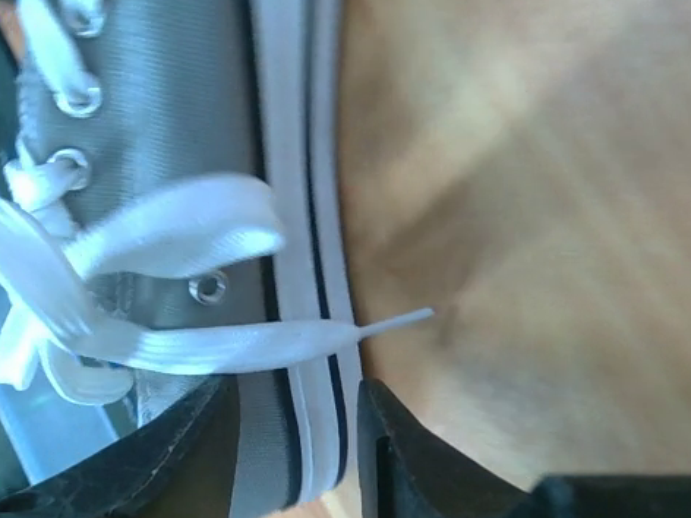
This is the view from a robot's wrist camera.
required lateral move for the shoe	left
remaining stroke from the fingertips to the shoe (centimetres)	1.2
